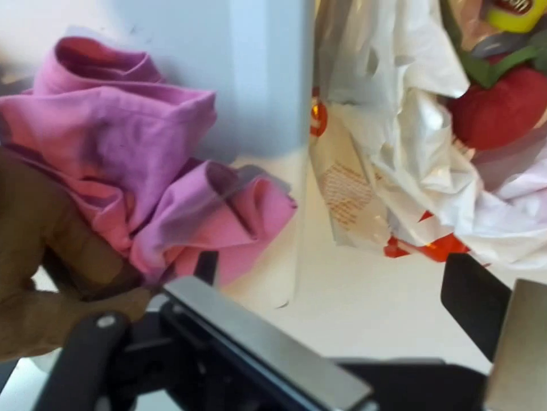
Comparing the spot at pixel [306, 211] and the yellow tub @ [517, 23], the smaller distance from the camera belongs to the yellow tub @ [517, 23].
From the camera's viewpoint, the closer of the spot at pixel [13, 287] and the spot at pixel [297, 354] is the spot at pixel [297, 354].
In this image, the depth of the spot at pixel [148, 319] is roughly 0.112 m.
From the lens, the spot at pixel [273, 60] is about 0.233 m away.
